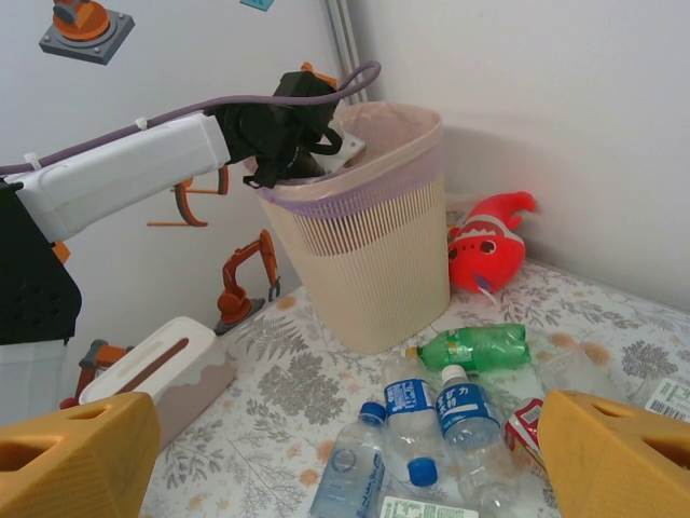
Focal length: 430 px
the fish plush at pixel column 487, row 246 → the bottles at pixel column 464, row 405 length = 26.8 cm
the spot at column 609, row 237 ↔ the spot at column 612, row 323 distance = 14.1 cm
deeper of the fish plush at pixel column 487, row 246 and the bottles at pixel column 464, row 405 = the fish plush
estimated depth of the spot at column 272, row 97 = 41.8 cm
